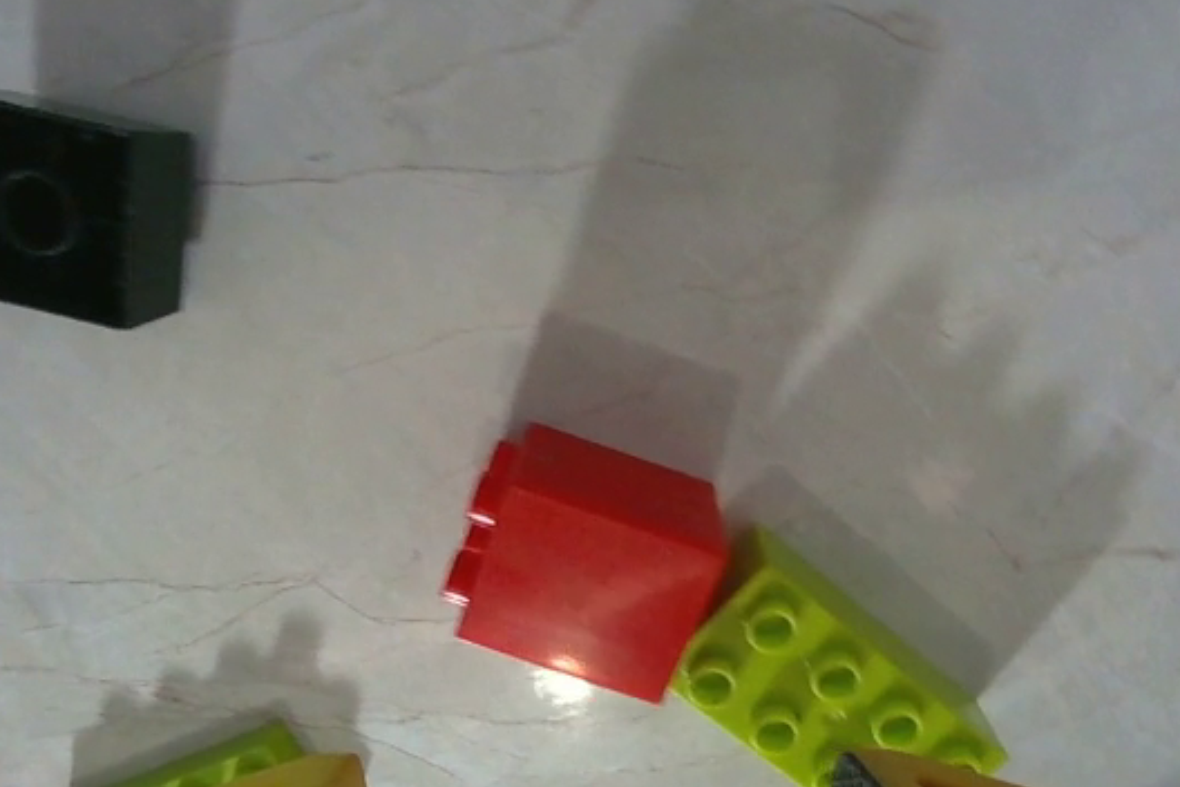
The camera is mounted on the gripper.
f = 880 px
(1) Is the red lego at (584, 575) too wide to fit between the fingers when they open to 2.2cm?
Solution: yes
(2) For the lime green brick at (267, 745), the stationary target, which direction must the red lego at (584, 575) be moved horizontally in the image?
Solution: left
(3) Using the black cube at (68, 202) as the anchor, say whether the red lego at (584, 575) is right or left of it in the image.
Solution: right
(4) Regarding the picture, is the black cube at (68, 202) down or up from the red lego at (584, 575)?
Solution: up
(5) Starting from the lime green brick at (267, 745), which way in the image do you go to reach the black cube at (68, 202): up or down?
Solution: up
